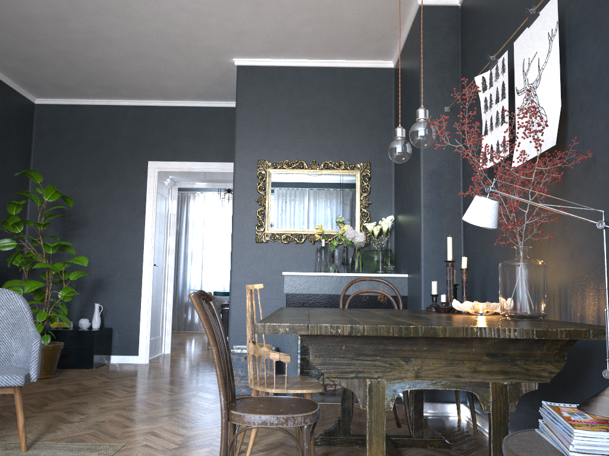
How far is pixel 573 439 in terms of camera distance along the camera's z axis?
3.79 feet

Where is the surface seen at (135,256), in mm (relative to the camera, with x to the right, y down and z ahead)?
(-1906, 231, 5961)

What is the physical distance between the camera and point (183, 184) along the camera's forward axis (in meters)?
6.97

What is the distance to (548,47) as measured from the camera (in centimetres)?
224

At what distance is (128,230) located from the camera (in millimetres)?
5990

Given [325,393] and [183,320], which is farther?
[183,320]

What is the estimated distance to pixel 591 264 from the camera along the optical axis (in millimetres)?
2046

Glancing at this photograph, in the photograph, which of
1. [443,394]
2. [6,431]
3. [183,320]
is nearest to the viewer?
[6,431]

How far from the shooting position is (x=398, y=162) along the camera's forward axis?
2466mm

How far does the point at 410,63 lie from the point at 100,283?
13.3 ft

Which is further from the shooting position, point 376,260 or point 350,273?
point 376,260

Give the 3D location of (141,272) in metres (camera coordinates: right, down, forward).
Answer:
(-1.83, 0.41, 5.94)

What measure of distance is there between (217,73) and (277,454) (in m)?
3.91

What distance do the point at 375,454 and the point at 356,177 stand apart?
136 inches

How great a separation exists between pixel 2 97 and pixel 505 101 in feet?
16.6

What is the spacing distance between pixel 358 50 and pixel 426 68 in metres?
1.10

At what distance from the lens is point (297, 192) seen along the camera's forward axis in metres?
4.85

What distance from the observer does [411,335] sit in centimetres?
151

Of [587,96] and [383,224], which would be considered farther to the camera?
[383,224]

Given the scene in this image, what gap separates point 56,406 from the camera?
3.64 meters

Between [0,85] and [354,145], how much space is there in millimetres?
3718

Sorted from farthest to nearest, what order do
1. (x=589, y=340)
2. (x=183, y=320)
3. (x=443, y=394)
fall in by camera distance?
1. (x=183, y=320)
2. (x=443, y=394)
3. (x=589, y=340)

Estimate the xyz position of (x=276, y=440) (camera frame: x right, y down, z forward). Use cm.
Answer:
(-15, 112, 291)
